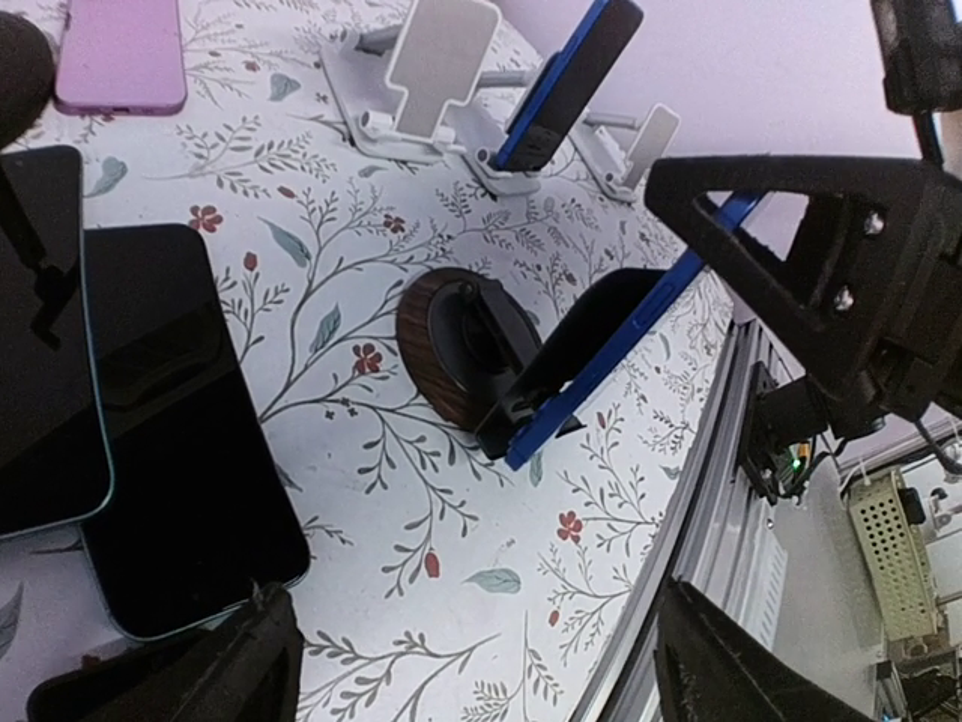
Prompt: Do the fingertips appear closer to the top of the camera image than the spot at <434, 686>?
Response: yes

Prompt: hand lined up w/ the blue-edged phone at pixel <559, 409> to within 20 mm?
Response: no

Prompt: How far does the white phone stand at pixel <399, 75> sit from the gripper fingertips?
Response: about 264 mm

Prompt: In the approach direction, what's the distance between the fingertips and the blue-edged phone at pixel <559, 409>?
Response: about 99 mm

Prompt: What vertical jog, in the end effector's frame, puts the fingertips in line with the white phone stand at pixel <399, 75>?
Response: up 117 mm

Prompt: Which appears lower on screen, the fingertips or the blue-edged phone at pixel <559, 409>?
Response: the fingertips

